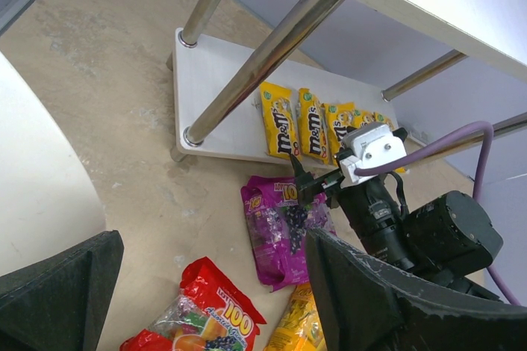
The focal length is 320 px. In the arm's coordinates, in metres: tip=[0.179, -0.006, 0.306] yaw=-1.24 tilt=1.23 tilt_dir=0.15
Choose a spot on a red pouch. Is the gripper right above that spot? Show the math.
Red pouch: pixel (205, 328)
Where the gripper would land: (111, 277)
Error right in the picture ≈ 0.092 m
Error up in the picture ≈ -0.055 m
Picture right, in the arm's axes = (cos(yaw), sin(yaw)) = (cos(-1.24), sin(-1.24)) = (0.325, -0.946)
Picture up, in the arm's axes = (-sin(yaw), cos(yaw)) = (0.946, 0.325)
Move = error right * picture right + error up * picture up = 0.092 * (0.325, -0.946) + (-0.055) * (0.946, 0.325) = (-0.022, -0.105) m
Target = tip + move = (0.179, -0.006) + (-0.022, -0.105) = (0.157, -0.111) m
Distance to move = sqrt((-0.022)^2 + (-0.105)^2) = 0.107 m
Lined up (within 0.02 m)? 0.107 >= 0.02, so no
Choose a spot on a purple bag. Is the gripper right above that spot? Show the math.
Purple bag: pixel (280, 220)
Where the gripper would land: (111, 277)
Error right in the picture ≈ 0.219 m
Error up in the picture ≈ 0.087 m
Picture right, in the arm's axes = (cos(yaw), sin(yaw)) = (cos(-1.24), sin(-1.24)) = (0.325, -0.946)
Picture up, in the arm's axes = (-sin(yaw), cos(yaw)) = (0.946, 0.325)
Move = error right * picture right + error up * picture up = 0.219 * (0.325, -0.946) + 0.087 * (0.946, 0.325) = (0.153, -0.179) m
Target = tip + move = (0.179, -0.006) + (0.153, -0.179) = (0.332, -0.185) m
Distance to move = sqrt(0.153^2 + (-0.179)^2) = 0.235 m
Lined up (within 0.02 m)? 0.235 >= 0.02, so no
